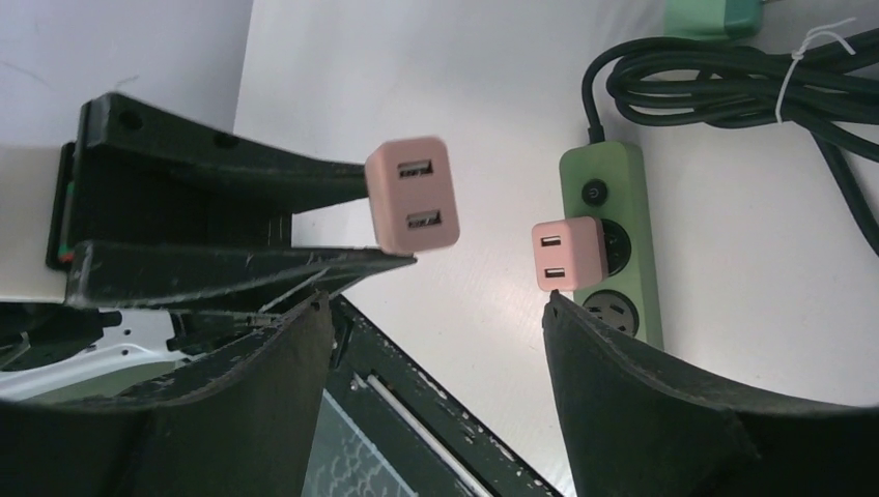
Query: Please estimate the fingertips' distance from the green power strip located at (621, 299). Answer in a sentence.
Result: It measures 165 mm.
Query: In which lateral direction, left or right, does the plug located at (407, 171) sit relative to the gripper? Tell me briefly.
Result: The plug located at (407, 171)? left.
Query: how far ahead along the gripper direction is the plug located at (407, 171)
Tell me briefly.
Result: Approx. 36 mm.
